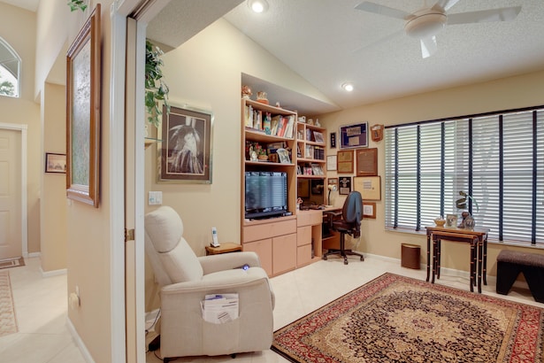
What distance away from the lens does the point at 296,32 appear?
3098 millimetres

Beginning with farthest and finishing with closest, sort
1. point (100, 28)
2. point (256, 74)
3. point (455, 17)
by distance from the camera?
point (256, 74) → point (455, 17) → point (100, 28)

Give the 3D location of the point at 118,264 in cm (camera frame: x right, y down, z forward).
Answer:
(-79, 43, 143)

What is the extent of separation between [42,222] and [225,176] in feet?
8.28

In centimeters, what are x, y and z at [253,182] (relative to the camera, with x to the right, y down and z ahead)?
(-23, 2, 346)

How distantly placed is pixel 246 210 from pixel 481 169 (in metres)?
3.10

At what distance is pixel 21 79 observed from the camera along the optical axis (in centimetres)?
423

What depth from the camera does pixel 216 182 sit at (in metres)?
2.98

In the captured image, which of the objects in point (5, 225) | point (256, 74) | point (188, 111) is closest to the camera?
point (188, 111)

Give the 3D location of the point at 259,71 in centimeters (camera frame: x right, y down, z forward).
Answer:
(-15, -137, 341)

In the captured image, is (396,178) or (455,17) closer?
(455,17)

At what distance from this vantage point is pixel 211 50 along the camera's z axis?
2.96 m

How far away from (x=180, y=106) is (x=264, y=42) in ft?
4.74

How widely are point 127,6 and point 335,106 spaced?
3.75 m

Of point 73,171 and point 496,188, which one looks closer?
point 73,171

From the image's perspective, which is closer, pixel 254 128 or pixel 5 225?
pixel 254 128

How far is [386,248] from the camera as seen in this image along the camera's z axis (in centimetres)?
431

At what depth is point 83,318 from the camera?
191 cm

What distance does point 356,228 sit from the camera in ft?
13.6

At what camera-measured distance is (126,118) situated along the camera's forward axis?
144cm

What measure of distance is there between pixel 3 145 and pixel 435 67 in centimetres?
612

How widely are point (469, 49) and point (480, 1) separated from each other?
68 centimetres

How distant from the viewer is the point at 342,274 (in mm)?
3644
